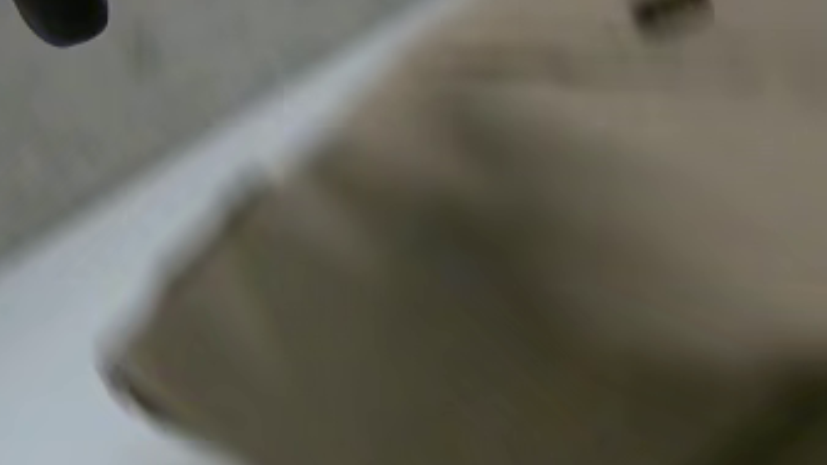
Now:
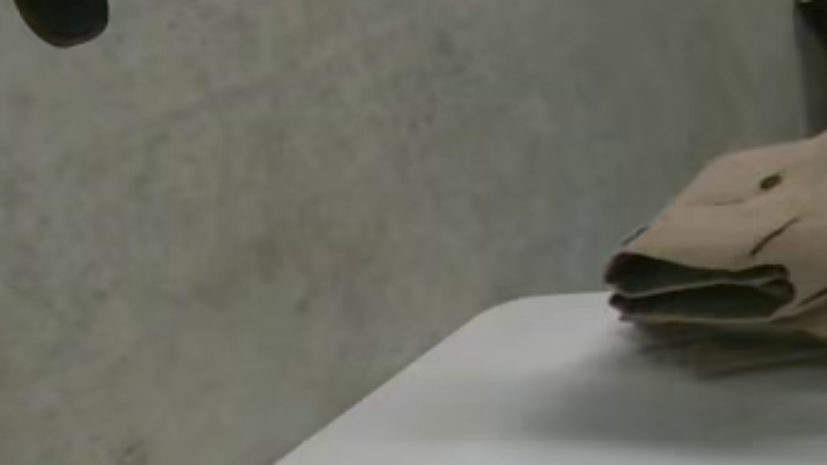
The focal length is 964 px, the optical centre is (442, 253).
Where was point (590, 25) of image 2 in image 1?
out of view
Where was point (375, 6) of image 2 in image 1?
out of view
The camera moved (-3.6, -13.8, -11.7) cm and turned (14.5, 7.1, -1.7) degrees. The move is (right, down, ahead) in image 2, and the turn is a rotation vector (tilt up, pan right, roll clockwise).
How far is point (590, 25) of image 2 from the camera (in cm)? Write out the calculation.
Match in image 1: out of view, so can't triangulate
Depth by eye ~ 122.3 cm
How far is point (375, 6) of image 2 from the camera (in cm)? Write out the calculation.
Match in image 1: out of view, so can't triangulate
Depth by eye ~ 95.2 cm
